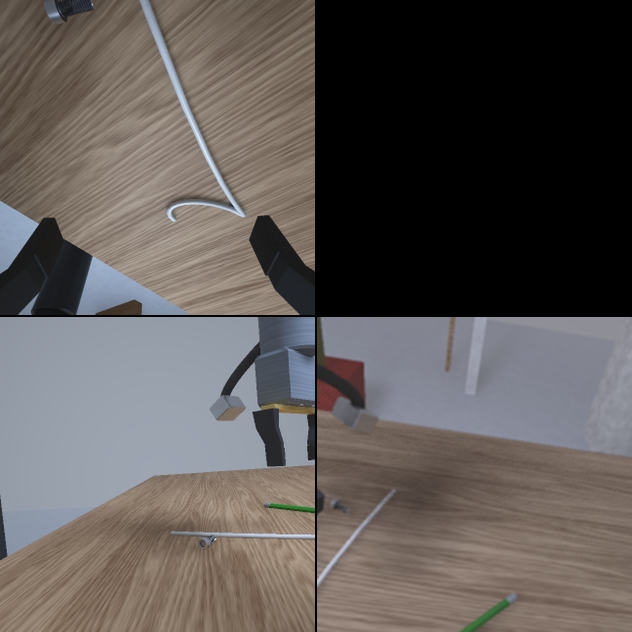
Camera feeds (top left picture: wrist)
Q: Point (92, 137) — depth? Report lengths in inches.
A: 8.0 inches.
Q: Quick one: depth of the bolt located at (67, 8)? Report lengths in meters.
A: 0.136 meters.
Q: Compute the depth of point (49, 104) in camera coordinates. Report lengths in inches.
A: 7.3 inches.
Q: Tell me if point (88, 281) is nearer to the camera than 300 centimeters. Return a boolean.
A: True
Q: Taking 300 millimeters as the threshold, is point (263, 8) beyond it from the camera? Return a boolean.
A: False
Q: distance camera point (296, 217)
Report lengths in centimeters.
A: 26.9 centimeters.
